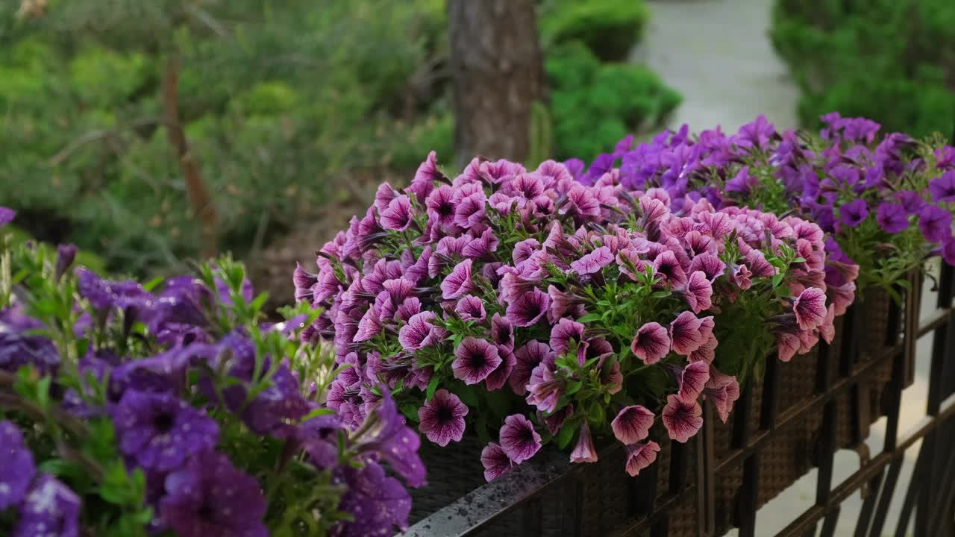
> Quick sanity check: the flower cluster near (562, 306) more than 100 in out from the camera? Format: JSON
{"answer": false}
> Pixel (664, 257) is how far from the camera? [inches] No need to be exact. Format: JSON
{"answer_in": 57}
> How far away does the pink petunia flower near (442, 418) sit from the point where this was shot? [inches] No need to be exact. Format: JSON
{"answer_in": 57}
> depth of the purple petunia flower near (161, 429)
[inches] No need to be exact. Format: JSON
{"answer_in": 42}
